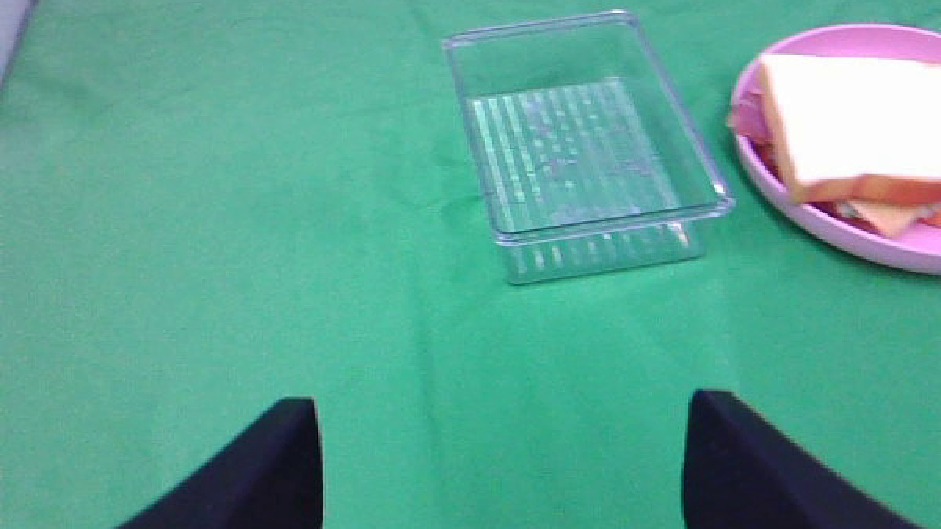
* **lateral correction for the pink plate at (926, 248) (inches; use signs: + is right):** 9
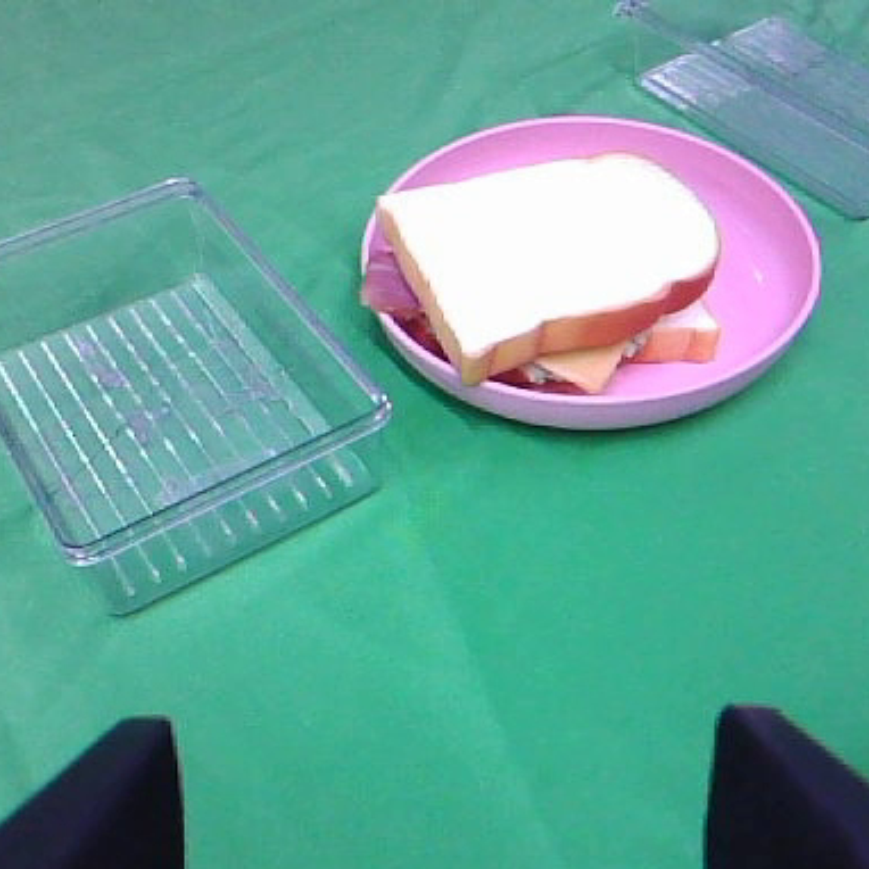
* **lateral correction for the bread at (558, 255) (inches; use signs: + is right):** 2
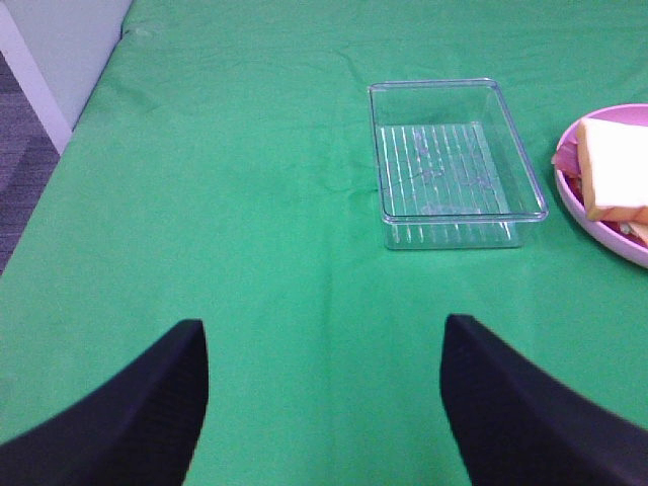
* **lateral correction for the bread at (613, 149) (inches; use signs: + is right):** 10
